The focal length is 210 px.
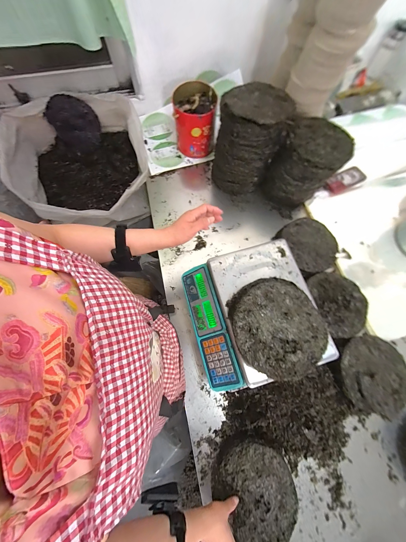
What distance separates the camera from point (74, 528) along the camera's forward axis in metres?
0.149

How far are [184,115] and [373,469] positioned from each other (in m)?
1.183

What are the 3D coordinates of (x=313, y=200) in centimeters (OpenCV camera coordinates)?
(42.2, -27.1, 78.9)

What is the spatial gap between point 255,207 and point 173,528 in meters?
0.857

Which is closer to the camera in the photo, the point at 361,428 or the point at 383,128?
the point at 361,428

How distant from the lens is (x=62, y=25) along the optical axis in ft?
2.109

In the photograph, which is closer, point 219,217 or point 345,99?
point 219,217

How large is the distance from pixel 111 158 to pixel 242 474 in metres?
1.195

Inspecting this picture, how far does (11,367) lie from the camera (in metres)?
0.138

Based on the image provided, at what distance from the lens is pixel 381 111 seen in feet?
2.767

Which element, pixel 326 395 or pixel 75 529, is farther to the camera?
pixel 326 395

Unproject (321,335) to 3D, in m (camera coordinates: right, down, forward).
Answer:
(0.254, 0.137, 0.440)

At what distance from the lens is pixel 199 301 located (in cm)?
57.5

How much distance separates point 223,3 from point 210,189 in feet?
1.748

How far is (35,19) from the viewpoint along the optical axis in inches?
27.01

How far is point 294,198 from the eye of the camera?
2.345 feet

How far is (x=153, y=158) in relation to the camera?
2.741 feet

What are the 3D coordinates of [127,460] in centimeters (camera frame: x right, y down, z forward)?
(-6.9, 17.4, 19.0)

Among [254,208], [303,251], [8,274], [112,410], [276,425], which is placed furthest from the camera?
[254,208]

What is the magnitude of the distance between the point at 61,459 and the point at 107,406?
0.043 m

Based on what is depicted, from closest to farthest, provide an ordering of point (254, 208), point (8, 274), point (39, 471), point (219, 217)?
1. point (39, 471)
2. point (8, 274)
3. point (219, 217)
4. point (254, 208)

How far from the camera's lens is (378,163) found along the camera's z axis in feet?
2.632

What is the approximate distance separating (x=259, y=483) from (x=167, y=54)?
1.319 m
